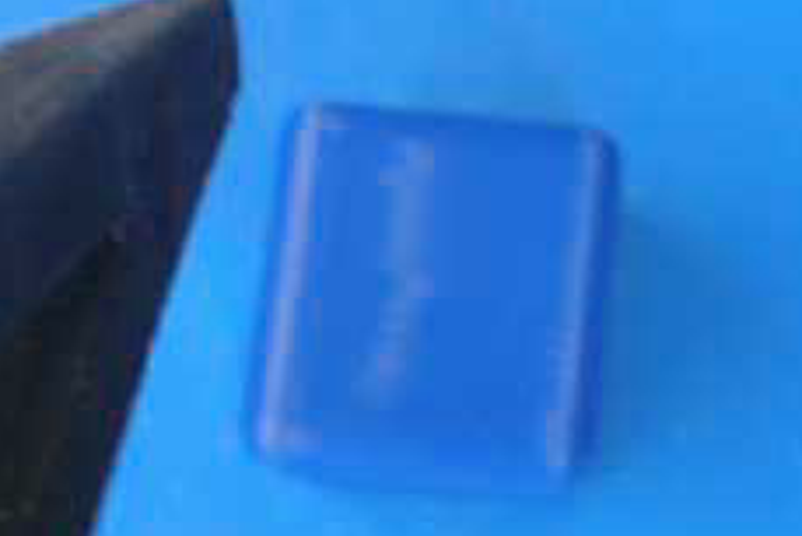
Could you tell me the width of the block at <436, 296>? I need it in m. Tell me briefly. Answer: Around 0.039 m, I'd say.
